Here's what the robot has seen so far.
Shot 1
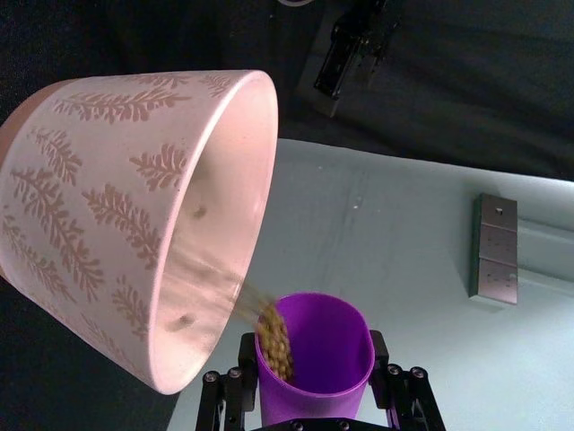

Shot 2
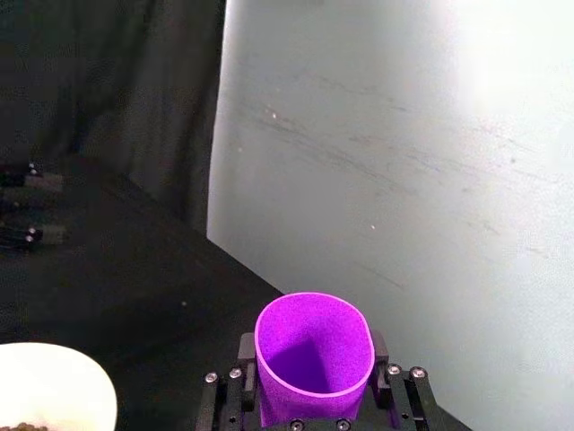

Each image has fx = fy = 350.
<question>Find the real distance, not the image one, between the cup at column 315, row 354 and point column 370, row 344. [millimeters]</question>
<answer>33</answer>
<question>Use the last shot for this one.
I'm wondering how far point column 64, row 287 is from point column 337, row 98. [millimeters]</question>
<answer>589</answer>
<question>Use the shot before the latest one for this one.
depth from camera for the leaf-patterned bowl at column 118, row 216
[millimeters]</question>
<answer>94</answer>
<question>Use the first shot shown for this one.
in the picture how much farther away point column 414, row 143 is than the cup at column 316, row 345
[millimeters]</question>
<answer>700</answer>
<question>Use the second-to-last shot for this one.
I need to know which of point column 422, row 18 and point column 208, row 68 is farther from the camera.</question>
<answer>point column 422, row 18</answer>
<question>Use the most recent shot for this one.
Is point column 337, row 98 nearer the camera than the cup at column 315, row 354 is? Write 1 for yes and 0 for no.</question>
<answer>0</answer>
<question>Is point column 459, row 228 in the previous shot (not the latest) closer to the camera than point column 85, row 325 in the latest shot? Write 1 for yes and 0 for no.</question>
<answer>0</answer>
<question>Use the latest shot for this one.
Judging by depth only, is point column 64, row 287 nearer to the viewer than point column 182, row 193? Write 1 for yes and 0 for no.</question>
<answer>1</answer>
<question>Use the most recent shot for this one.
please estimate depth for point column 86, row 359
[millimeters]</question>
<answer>247</answer>
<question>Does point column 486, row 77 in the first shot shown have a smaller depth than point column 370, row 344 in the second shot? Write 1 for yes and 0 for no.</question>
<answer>0</answer>
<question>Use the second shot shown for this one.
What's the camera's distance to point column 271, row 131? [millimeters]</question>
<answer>858</answer>
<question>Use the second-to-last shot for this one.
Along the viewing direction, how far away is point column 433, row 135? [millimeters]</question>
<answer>868</answer>
